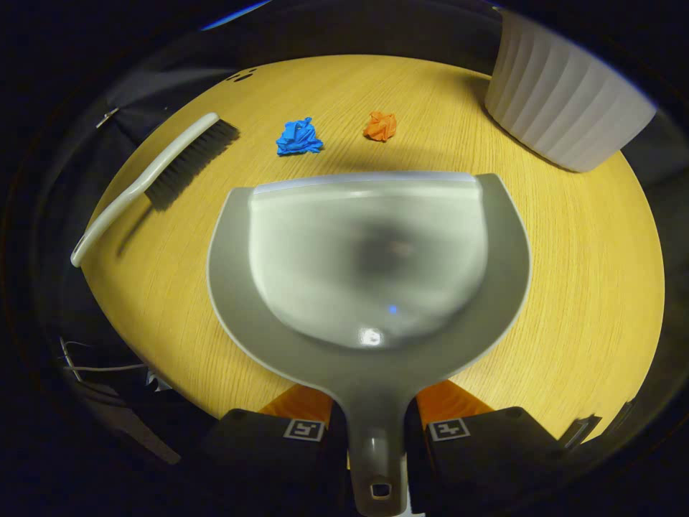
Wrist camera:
**Question:** Which is the closer of the two, the point at (x=500, y=230) or the point at (x=380, y=433)?
**Answer:** the point at (x=380, y=433)

**Question:** What's the straight distance from the point at (x=380, y=433) over to the point at (x=257, y=255)?
**Answer:** 158 mm

**Question:** Could you tell me how far apart the point at (x=286, y=373) and the point at (x=500, y=230) really are?
**Answer:** 170 mm

**Question:** Is it the case that the point at (x=531, y=398) lies farther from the camera than the point at (x=217, y=120)? Return a boolean.
**Answer:** false

